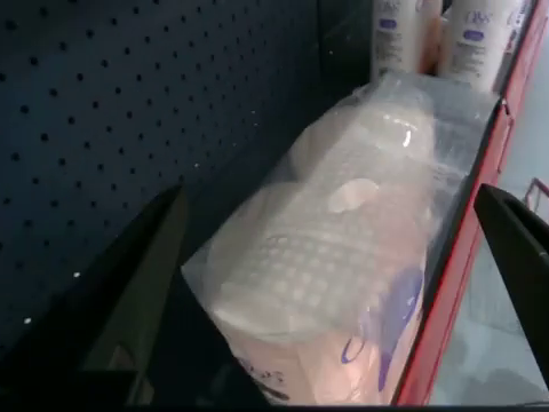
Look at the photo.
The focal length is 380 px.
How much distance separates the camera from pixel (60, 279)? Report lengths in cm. Its depth is about 33.9cm.
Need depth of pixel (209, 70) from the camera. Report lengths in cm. I'd say 43.6cm.
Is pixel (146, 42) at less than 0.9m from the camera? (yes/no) yes
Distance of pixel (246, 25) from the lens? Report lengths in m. The camera is 0.466m from pixel (246, 25).
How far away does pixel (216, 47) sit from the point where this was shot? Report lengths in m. Pixel (216, 47) sits about 0.437m away.
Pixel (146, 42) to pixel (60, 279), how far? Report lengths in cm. Somewhere around 23.0cm.
